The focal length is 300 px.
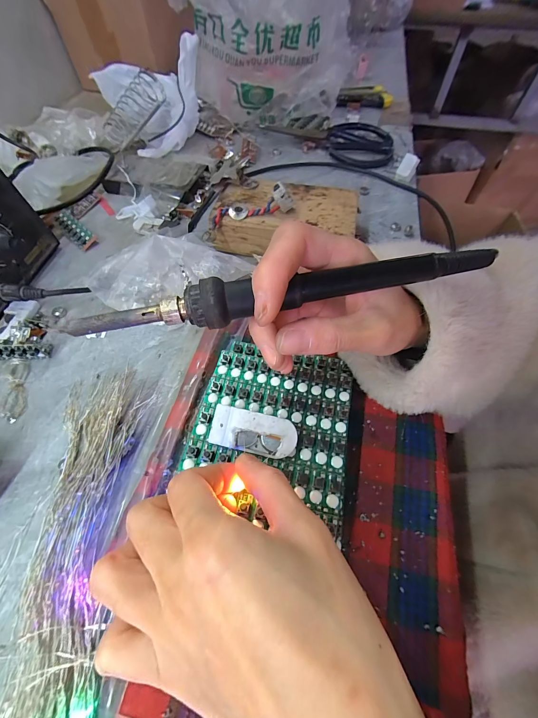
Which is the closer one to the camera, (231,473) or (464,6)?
(231,473)

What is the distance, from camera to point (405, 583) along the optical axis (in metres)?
0.172

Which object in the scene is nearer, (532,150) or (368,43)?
(368,43)

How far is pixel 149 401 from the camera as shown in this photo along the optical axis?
0.767ft

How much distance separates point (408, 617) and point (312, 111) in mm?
629

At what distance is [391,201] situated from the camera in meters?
0.387

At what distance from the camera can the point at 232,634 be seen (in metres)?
0.093

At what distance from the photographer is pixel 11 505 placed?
0.195 m

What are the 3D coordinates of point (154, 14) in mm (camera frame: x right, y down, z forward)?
(-173, -520, 453)

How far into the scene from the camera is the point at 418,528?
18.5 centimetres

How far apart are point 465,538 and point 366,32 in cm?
104.5

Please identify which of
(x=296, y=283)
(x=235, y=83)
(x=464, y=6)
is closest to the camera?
(x=296, y=283)

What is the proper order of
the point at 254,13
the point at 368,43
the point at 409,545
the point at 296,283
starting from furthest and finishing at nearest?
the point at 368,43
the point at 254,13
the point at 409,545
the point at 296,283

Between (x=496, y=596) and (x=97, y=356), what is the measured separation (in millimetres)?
397

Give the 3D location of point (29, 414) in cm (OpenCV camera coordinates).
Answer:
(-18.2, 4.2, 22.8)

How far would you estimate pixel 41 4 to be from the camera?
0.475 m

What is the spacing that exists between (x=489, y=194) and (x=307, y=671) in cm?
198.0

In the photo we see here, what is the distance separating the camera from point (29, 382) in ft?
0.795

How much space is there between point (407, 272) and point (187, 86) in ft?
1.474

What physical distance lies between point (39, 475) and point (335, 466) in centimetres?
19.9

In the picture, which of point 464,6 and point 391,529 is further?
point 464,6

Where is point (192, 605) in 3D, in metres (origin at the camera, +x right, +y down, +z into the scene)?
(-0.026, 0.082, 0.100)

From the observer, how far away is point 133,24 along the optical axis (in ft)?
1.523
